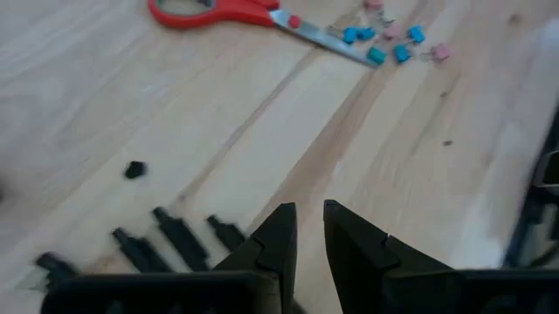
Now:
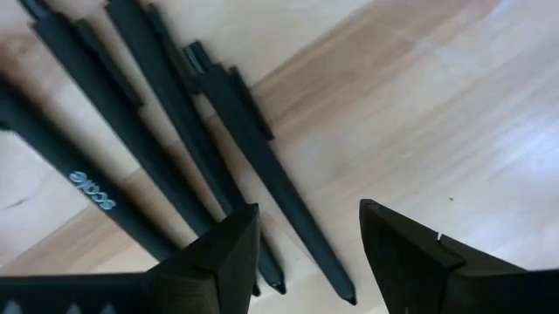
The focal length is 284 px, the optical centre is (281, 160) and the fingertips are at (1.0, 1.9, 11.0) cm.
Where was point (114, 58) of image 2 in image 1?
[158, 254]
